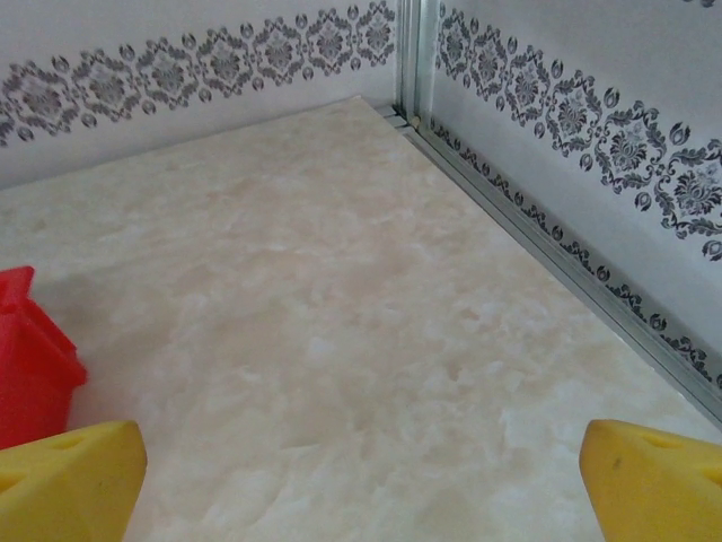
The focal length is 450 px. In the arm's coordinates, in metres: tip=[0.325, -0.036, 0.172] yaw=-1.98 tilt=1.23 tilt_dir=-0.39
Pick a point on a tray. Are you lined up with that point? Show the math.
Tray: at (31, 350)
Going straight down, the gripper lands: below the picture
Gap right in the picture ≈ -0.184 m
Gap up in the picture ≈ 0.099 m
Picture right, in the arm's axes = (cos(yaw), sin(yaw)) = (cos(-1.98), sin(-1.98)) = (-0.398, -0.917)
Picture up, in the arm's axes = (-sin(yaw), cos(yaw)) = (0.917, -0.398)
Move = gap right · picture right + gap up · picture up = -0.184 · (-0.398, -0.917) + 0.099 · (0.917, -0.398) = (0.164, 0.129) m
Target = tip + move = (0.325, -0.036) + (0.164, 0.129) = (0.489, 0.093) m
Length of the move = √(0.164² + 0.129²) = 0.209 m
Lined up (within 0.02 m)? 0.209 ≥ 0.02, so no
